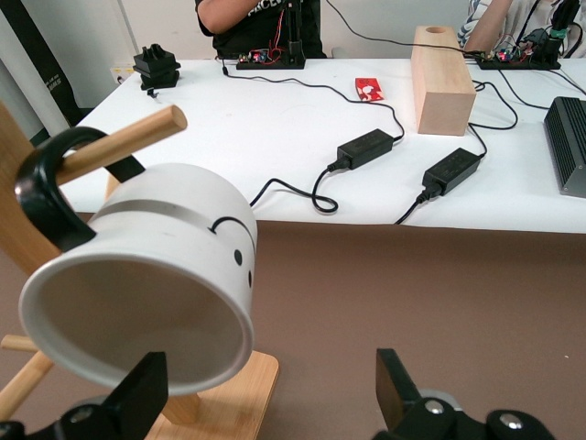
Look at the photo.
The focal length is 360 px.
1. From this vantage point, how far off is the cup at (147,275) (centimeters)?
about 19.0 centimeters
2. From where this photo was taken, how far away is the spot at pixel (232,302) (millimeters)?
about 140 millimeters
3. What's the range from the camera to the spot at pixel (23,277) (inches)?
about 19.8 inches
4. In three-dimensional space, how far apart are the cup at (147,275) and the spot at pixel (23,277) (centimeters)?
about 44.4 centimeters
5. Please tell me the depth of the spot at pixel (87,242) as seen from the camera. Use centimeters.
about 13.6 centimeters
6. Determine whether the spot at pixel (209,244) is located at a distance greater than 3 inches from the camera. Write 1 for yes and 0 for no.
1
